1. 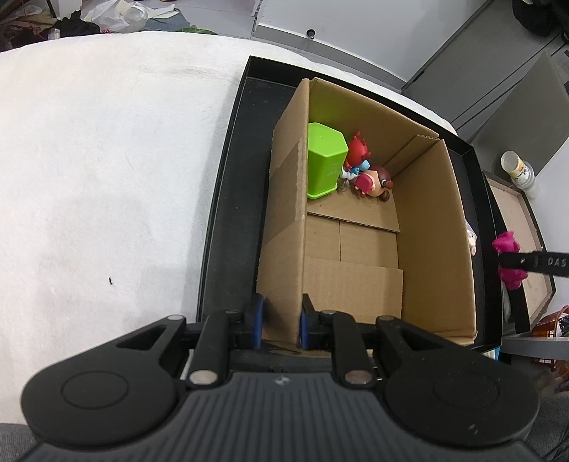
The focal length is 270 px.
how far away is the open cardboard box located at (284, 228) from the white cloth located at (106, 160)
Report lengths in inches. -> 7.6
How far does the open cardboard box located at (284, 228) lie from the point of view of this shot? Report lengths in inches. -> 6.2
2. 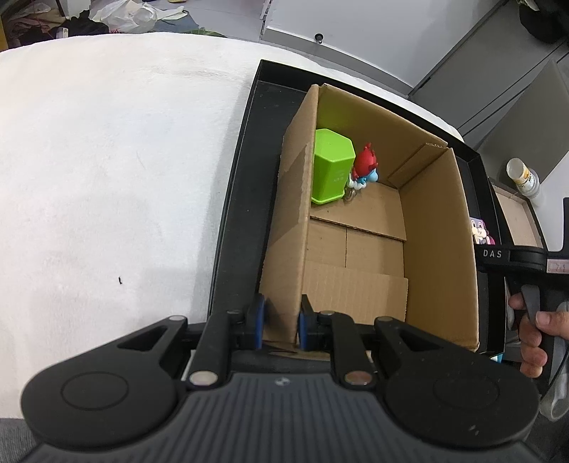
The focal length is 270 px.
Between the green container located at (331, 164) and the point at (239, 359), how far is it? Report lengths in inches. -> 6.9
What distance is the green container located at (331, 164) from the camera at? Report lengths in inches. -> 8.2
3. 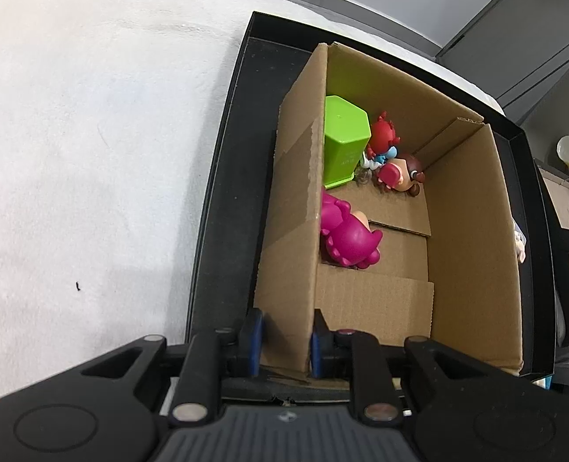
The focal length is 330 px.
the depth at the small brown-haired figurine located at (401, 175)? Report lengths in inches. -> 10.2
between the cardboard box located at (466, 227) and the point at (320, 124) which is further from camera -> cardboard box located at (466, 227)
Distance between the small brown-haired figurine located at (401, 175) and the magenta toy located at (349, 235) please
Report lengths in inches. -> 3.3
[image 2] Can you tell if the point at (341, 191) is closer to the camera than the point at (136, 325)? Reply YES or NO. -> NO
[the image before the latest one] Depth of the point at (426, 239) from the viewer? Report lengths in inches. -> 9.5
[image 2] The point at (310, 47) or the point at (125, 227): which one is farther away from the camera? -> point at (310, 47)
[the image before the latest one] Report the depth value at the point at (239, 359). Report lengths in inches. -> 7.8
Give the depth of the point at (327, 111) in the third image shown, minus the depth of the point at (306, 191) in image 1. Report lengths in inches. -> 2.7
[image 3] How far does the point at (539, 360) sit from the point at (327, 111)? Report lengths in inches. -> 15.5
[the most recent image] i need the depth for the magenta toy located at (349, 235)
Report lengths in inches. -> 8.6
